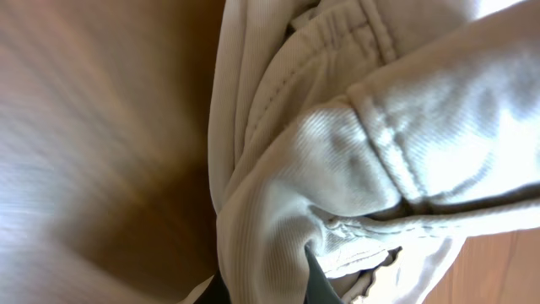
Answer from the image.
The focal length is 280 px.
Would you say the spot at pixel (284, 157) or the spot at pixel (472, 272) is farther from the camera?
spot at pixel (472, 272)
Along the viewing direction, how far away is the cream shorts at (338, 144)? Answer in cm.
7.6
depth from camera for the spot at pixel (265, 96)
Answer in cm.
10.8
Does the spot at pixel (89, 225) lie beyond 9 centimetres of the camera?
Yes.
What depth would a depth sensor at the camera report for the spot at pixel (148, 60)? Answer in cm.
11.3
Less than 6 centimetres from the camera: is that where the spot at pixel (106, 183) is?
No.
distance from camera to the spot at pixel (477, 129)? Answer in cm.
7.4
